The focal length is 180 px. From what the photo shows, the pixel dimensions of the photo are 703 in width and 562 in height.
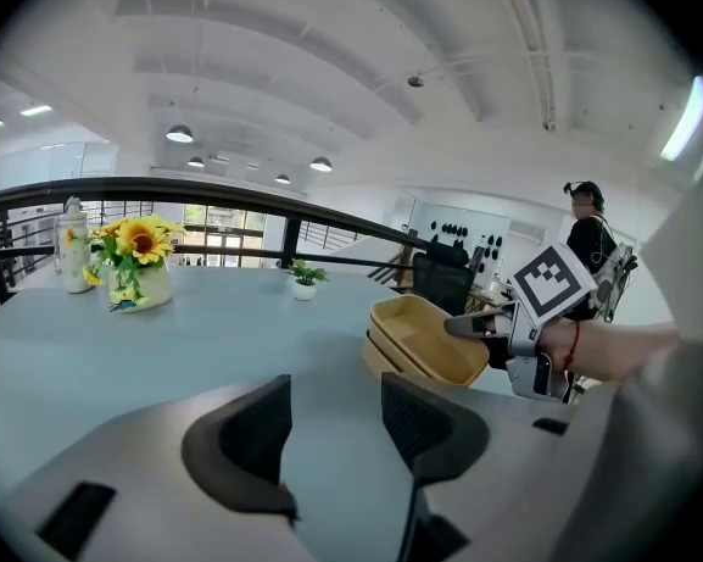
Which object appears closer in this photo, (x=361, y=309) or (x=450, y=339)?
(x=450, y=339)

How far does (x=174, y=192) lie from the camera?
0.41 m

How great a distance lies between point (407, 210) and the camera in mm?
5204

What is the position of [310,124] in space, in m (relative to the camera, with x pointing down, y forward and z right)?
(-3.791, 3.626, -0.929)

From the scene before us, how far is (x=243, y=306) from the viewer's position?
341 millimetres

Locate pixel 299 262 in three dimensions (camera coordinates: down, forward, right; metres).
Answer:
(-0.046, 0.442, -0.129)

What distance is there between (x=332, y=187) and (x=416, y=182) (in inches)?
108.11

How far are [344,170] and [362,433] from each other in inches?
225.89

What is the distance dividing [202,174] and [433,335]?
7.04 meters

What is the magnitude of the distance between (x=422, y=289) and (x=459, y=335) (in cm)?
119.4

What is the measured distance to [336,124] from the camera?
3.56m

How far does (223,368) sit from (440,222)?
577.1cm

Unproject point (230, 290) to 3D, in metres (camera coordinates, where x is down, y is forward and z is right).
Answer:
(0.022, 0.384, -0.285)

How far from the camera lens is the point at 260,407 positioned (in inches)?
2.31

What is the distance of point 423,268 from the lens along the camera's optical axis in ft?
4.51

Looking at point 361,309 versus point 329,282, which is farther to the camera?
point 329,282

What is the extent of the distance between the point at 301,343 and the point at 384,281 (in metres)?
3.49

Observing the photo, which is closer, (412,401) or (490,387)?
(412,401)

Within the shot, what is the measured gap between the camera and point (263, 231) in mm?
5376

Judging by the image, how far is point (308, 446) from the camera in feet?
0.45

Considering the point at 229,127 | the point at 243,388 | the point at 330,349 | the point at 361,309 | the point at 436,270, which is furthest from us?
the point at 229,127

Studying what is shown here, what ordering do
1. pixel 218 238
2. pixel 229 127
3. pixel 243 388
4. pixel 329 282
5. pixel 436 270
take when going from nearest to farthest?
pixel 243 388 → pixel 329 282 → pixel 436 270 → pixel 229 127 → pixel 218 238

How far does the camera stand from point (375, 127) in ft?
11.73
